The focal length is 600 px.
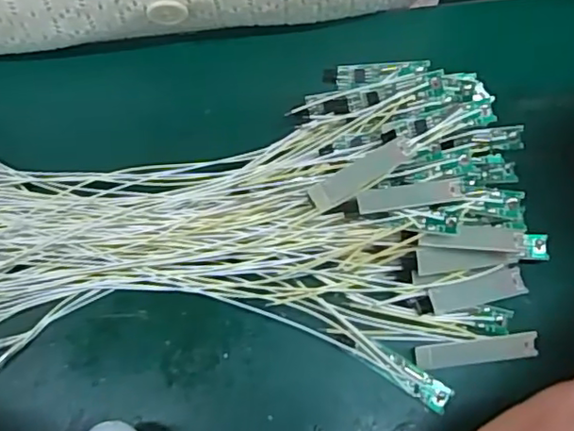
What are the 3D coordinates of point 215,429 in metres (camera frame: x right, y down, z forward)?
(-0.022, 0.064, 0.186)

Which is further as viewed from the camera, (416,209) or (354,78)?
(354,78)

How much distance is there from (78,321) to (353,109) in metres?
0.116

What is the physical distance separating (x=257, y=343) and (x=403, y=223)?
0.060 metres

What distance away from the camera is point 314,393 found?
0.189 metres

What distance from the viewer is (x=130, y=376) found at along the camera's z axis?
7.60 inches

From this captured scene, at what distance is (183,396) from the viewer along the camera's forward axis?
0.190 meters

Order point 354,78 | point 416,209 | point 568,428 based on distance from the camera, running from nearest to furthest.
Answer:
point 568,428
point 416,209
point 354,78

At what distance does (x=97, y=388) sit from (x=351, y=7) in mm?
164

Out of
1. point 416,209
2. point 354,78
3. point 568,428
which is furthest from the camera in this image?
point 354,78

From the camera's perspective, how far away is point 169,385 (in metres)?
0.191

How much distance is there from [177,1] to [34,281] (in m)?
0.111

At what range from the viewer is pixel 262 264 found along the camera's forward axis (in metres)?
0.197

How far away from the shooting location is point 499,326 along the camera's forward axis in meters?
0.191

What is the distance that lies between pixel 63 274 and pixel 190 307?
0.046 metres

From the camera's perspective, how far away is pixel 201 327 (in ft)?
0.647

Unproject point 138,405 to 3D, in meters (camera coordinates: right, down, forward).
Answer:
(-0.046, 0.058, 0.189)

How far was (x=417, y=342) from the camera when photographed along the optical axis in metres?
0.189

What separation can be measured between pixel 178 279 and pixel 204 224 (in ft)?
0.064

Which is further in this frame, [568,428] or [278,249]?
[278,249]

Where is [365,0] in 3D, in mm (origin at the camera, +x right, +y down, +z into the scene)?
(30, -83, 227)

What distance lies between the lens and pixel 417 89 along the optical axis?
0.646 ft
